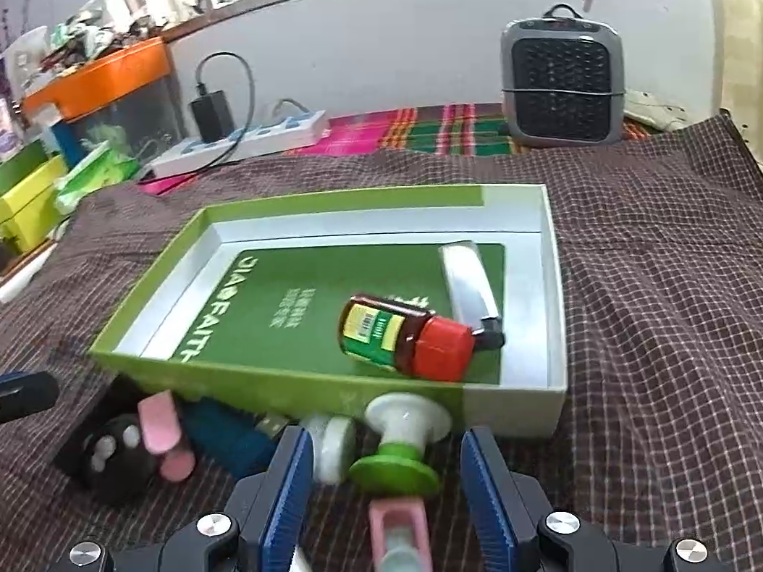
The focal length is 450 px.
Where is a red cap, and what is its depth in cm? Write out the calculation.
Pixel: (444, 348)
Edge pixels: (415, 344), (471, 356)
Size in the image = √((471 - 415)² + (356 - 344)²) = 57 px
Physical size ≈ 2.3 cm
Distance = focal length · physical size / size in the image = 450 · 2.3 / 57 = 18.2 cm
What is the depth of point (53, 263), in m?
0.41
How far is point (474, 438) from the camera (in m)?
0.11
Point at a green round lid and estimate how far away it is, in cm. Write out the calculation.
Pixel: (395, 469)
Edge pixels: (350, 467), (435, 472)
Size in the image = √((435 - 350)² + (472 - 467)²) = 85 px
Physical size ≈ 3.0 cm
Distance = focal length · physical size / size in the image = 450 · 3.0 / 85 = 15.9 cm
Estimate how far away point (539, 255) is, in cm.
24.8
